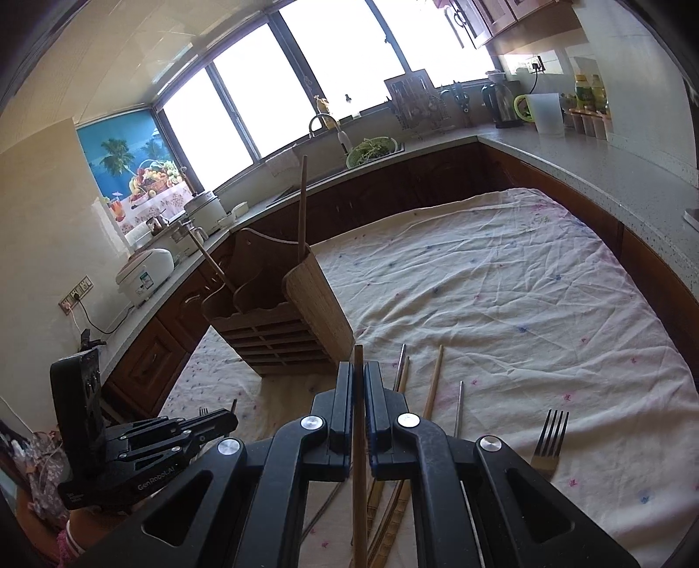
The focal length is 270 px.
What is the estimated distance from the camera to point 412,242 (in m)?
0.487

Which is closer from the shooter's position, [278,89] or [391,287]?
[391,287]

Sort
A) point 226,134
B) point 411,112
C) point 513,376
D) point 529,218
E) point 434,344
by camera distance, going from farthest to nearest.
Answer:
point 226,134 → point 411,112 → point 529,218 → point 434,344 → point 513,376

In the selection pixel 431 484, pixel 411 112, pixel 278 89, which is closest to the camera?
pixel 431 484

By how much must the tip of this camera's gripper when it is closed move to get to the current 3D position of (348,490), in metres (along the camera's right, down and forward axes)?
(-0.007, 0.134, 0.067)

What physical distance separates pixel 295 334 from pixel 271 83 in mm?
2123

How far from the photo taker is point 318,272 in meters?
0.294

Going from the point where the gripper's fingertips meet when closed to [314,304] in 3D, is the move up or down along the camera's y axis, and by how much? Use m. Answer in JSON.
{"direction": "up", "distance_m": 0.031}

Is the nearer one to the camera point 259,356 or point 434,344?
point 434,344

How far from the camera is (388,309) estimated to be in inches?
14.62

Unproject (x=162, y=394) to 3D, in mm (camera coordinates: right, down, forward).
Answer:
(-810, 397, 867)

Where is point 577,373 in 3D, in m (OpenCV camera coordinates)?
(0.205, 0.068, 0.179)

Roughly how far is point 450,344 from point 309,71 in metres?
2.048

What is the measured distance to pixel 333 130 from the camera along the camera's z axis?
58.45 inches

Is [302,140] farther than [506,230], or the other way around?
[302,140]

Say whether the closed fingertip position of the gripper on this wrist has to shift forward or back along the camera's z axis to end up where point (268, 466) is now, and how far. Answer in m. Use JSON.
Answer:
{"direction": "back", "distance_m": 0.076}

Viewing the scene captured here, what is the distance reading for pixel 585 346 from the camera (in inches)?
7.56

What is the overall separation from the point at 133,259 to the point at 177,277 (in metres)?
0.347

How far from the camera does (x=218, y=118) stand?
1.642m

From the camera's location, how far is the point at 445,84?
4.109 ft

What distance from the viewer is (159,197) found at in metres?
1.617

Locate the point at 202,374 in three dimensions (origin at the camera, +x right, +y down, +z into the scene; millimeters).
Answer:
(-285, 140, 433)

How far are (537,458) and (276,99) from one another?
7.476 ft

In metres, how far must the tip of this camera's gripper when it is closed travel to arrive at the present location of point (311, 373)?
0.219

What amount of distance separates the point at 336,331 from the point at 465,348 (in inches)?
5.76

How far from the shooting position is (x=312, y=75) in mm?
1396

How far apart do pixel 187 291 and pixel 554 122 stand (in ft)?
5.513
